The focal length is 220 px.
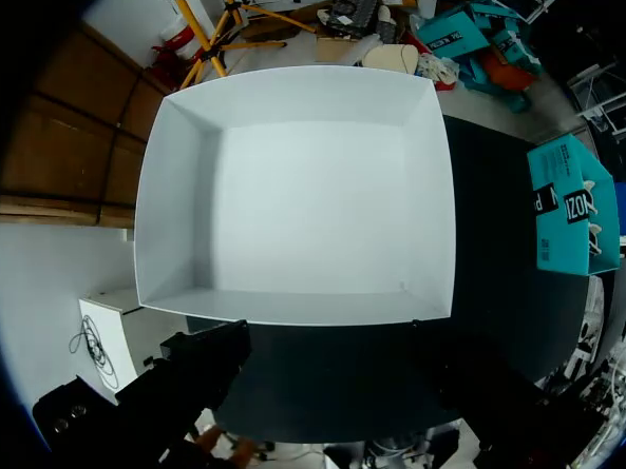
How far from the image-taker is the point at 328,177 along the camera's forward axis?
346 mm

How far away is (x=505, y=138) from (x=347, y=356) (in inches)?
22.65

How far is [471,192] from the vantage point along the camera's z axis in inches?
13.10

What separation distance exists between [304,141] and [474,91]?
5.529ft

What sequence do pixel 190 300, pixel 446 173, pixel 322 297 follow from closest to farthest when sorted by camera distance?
pixel 446 173 < pixel 190 300 < pixel 322 297

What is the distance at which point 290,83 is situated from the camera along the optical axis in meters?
0.245

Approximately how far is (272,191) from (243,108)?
0.148m

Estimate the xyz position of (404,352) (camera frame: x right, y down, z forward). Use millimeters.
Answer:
(159, 206, 327)

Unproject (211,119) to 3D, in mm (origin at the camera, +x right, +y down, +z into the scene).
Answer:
(-177, -199, 320)

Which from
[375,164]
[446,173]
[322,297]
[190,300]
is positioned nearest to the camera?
[446,173]

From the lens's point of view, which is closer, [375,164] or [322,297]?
[322,297]

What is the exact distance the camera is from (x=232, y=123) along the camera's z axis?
13.67 inches

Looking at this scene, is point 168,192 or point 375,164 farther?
point 375,164

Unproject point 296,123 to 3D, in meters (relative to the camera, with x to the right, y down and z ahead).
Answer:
(-0.032, -0.193, 0.354)

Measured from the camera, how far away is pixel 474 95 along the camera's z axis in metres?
1.075

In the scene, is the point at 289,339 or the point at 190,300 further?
the point at 289,339

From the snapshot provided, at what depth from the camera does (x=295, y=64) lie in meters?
1.158

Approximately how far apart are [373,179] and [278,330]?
0.291 metres

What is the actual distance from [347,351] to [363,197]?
0.255m

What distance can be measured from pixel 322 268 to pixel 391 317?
151 millimetres

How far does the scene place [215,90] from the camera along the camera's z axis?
0.239m

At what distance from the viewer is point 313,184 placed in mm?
347

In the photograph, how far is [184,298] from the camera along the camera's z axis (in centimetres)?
26.8
